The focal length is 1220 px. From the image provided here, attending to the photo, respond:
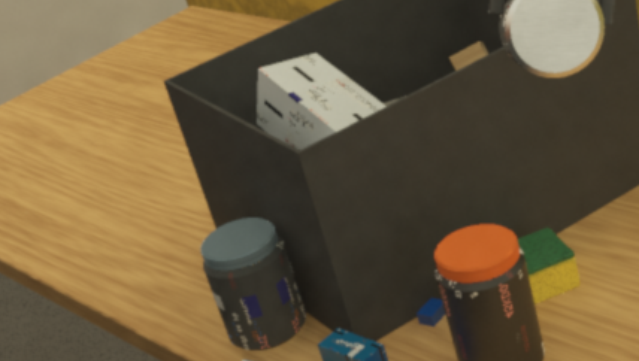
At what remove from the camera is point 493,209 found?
1.203 meters

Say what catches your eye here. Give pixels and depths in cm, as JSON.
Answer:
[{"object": "can", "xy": [551, 27], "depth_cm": 91.2}, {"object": "box", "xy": [351, 357], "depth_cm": 110.2}, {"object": "block", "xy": [432, 312], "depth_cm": 117.1}]

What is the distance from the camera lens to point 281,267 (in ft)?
3.893

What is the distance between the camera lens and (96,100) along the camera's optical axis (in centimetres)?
195.9

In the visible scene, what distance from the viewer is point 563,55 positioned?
91.4 cm

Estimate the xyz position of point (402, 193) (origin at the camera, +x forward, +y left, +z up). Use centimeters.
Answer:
(114.0, -7.8, -1.2)

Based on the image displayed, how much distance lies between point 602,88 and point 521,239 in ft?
0.590

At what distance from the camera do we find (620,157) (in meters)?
1.272

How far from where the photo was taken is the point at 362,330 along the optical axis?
1162 mm

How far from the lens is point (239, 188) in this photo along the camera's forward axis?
1.258 m

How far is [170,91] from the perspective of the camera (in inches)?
51.57

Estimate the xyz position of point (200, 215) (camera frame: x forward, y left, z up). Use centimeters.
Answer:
(150.9, 14.7, -4.4)

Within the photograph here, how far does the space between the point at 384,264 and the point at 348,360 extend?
0.102 m
